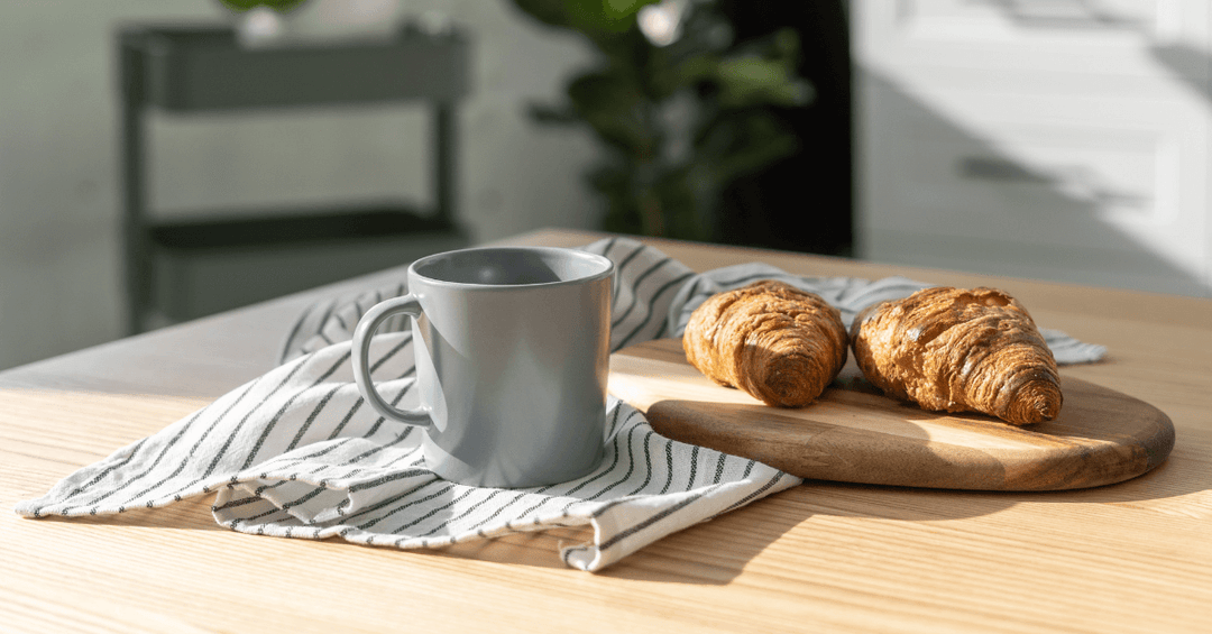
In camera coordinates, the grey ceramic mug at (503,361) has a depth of 77 cm.
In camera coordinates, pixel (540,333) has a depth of 77 cm.
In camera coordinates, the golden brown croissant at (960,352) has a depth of 83 cm.
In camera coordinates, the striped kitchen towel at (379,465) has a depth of 83 cm.
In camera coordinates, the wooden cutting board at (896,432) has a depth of 82 cm.
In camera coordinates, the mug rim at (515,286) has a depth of 76 cm.
